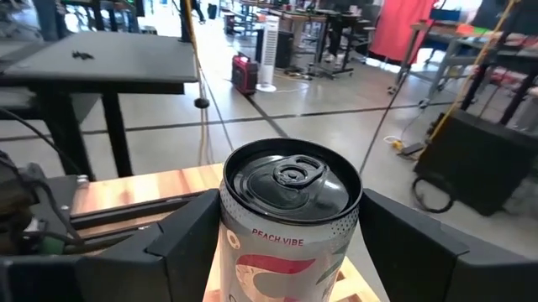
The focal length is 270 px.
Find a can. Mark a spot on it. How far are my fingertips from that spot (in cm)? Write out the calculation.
Where the fingertips would meet: at (292, 199), depth: about 10.9 cm
Can: at (292, 184), depth: about 10.3 cm
Forward = object depth - fingertip depth = 10.3 - 10.9 = -0.6 cm
Right of the fingertips: about -0.1 cm
Down from the fingertips: about -0.6 cm
Straight-line distance = sqrt(forward^2 + right^2 + down^2) = sqrt((-0.6)^2 + (-0.1)^2 + (-0.6)^2) = 0.9 cm
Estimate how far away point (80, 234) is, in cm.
43.7
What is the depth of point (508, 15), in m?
2.028
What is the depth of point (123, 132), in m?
1.307
